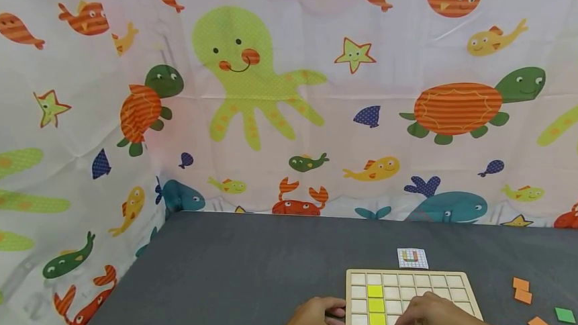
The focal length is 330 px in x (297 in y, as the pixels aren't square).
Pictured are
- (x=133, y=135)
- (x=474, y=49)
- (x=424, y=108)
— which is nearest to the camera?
(x=474, y=49)

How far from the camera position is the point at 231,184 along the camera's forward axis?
0.75m

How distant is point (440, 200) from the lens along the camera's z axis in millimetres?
667

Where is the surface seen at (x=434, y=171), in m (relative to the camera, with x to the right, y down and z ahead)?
(0.294, 0.019, 0.629)

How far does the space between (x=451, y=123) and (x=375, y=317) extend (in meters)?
0.40

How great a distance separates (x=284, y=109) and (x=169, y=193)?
416 mm

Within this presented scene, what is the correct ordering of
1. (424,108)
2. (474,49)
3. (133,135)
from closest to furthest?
(474,49) → (424,108) → (133,135)

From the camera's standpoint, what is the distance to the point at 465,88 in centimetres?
52.7

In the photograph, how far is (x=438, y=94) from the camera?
54.3cm

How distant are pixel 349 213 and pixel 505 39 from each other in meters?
0.47

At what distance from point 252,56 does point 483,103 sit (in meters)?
0.41

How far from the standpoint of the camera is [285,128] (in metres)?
0.64

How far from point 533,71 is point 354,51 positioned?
0.29 m

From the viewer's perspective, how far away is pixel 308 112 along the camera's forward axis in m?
0.62

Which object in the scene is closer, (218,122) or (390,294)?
(390,294)

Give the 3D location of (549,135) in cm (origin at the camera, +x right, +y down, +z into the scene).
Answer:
(46.7, -5.7, 53.3)

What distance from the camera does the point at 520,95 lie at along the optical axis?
1.672 ft

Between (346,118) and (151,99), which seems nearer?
(346,118)

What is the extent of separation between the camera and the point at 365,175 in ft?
2.19

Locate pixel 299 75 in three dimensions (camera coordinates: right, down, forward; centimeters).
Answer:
(2.0, -16.8, 58.1)

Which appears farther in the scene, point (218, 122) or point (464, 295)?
point (218, 122)

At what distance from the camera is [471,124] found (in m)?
0.56

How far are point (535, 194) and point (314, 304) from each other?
0.52m
